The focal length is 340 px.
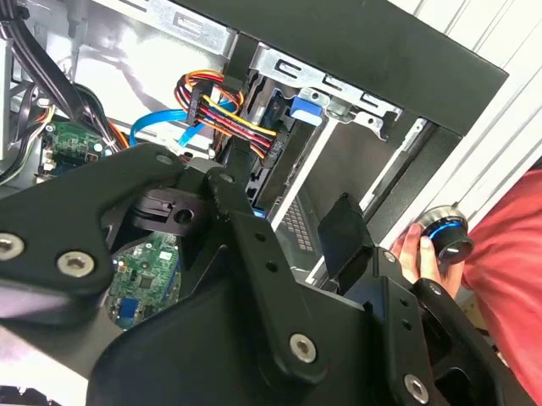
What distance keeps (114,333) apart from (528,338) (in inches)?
29.44

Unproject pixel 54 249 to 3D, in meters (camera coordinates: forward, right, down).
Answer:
(0.061, -0.040, 0.009)

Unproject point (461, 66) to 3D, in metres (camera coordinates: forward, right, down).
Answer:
(0.159, 0.092, -0.065)

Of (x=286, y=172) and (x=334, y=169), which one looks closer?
(x=286, y=172)

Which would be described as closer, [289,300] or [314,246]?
[289,300]

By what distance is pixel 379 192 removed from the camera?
20.3 centimetres

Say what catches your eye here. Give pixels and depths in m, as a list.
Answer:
- red sleeve (508, 288): 0.628 m

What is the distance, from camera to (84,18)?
22.5 cm

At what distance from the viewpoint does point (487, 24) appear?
31.9cm

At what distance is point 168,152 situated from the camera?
10.9 centimetres

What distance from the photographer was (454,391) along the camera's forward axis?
0.09 metres

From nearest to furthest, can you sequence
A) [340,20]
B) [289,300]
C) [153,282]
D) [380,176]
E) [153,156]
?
[289,300] → [153,156] → [340,20] → [380,176] → [153,282]

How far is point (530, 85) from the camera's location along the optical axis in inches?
14.19

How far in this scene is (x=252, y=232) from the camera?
89mm

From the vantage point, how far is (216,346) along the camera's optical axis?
63 mm

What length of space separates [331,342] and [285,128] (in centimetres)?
13.1

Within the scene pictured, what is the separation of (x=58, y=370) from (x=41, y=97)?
0.27 metres

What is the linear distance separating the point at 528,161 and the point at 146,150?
49.0 cm
